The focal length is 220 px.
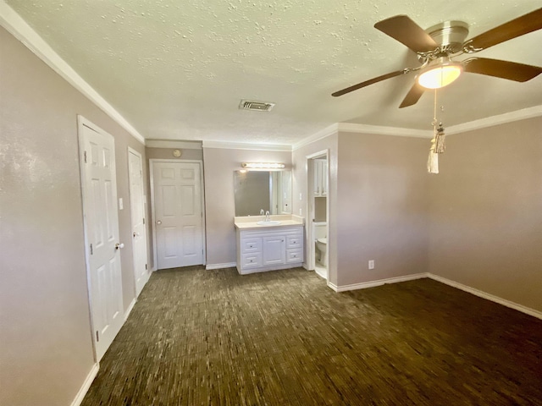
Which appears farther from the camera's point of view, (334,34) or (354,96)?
(354,96)

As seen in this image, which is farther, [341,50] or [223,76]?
[223,76]

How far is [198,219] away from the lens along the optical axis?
14.3 feet

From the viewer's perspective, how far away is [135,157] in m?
3.30

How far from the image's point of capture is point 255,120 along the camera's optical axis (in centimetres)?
287

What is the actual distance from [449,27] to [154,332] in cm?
340

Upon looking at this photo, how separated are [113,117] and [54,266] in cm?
173

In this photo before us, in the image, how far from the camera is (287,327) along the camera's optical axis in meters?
2.43

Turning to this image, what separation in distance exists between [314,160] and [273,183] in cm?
97

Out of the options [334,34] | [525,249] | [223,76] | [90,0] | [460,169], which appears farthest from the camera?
[460,169]

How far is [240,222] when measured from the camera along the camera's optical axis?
443 cm

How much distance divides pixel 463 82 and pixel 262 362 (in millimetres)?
2947

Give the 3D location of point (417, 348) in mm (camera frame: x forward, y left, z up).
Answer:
(2084, -1357, -1349)

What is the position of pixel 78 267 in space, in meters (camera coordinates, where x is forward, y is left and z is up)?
(1.66, 1.43, -0.48)

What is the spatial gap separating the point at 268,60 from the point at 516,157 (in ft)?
10.6

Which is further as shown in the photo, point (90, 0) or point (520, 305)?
point (520, 305)

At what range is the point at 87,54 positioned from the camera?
144cm

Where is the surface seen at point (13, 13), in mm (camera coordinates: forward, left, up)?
(1095, 1258, 923)

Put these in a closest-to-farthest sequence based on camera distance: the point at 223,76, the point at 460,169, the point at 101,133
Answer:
the point at 223,76 < the point at 101,133 < the point at 460,169

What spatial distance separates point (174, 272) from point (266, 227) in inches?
73.5

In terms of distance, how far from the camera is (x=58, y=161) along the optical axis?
1469 millimetres

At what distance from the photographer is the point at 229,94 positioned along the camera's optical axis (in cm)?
206

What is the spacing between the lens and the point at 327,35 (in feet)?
4.23
